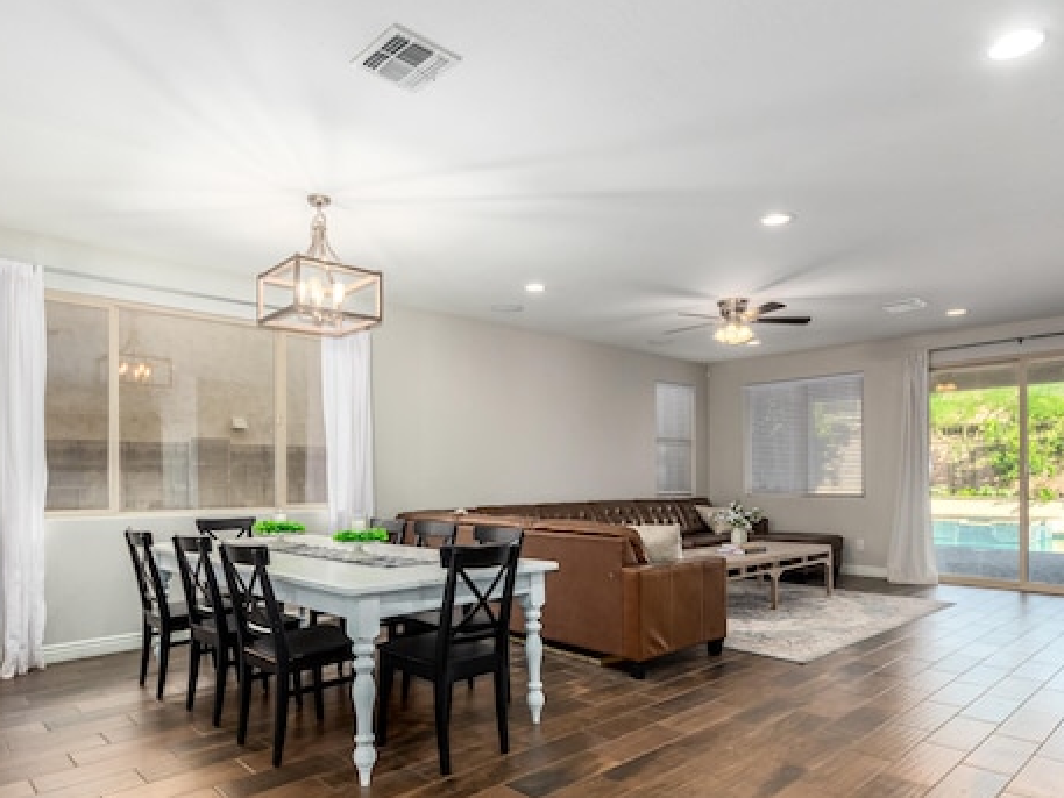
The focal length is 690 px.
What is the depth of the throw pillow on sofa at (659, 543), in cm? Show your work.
Edges: (628, 527), (680, 527)
Physical span: about 32.2 cm
Span in the image = 680 - 628 = 52 px
Depth = focal length * physical span / span in the image = 690 * 32.2 / 52 = 427.3 cm
